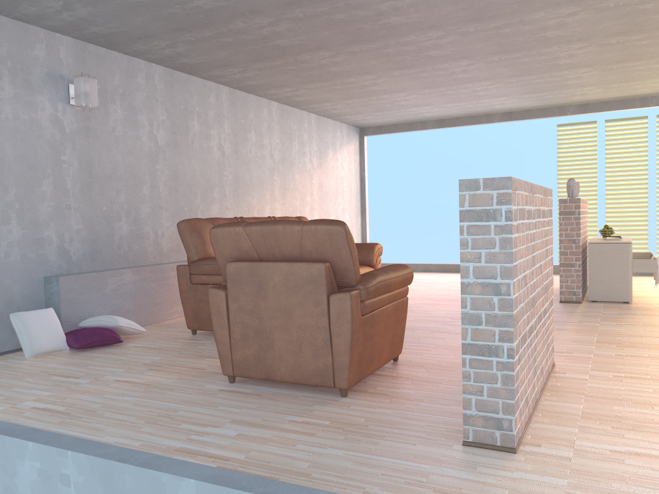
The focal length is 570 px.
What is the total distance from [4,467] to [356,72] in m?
4.98

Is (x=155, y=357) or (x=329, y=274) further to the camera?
(x=155, y=357)

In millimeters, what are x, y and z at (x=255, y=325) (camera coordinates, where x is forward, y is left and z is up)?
(3075, 397, -421)

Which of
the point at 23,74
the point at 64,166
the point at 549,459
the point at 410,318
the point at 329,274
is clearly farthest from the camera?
the point at 410,318

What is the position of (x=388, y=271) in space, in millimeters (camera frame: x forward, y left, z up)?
(3246, -335, -141)

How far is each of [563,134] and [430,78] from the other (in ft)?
10.0

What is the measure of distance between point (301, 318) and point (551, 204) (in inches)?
64.3

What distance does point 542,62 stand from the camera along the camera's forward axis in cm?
590

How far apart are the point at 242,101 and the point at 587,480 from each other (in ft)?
19.0

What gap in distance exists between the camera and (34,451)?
2.07 m

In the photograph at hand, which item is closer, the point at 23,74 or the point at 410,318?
the point at 23,74

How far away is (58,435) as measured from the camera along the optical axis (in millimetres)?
2131

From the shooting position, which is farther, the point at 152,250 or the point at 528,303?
the point at 152,250

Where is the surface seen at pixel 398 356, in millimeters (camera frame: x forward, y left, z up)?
(3628, -440, -698)

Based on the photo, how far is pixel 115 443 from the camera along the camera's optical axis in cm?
240

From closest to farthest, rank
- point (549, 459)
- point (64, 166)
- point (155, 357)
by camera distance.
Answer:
point (549, 459), point (155, 357), point (64, 166)

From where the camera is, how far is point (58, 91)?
15.0 ft

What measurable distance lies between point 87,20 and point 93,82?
1.72ft

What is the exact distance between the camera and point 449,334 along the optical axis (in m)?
4.43

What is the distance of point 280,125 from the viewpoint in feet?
24.8

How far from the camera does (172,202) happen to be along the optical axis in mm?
5743

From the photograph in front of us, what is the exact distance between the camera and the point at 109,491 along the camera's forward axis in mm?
1906

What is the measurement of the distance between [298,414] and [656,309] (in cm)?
406
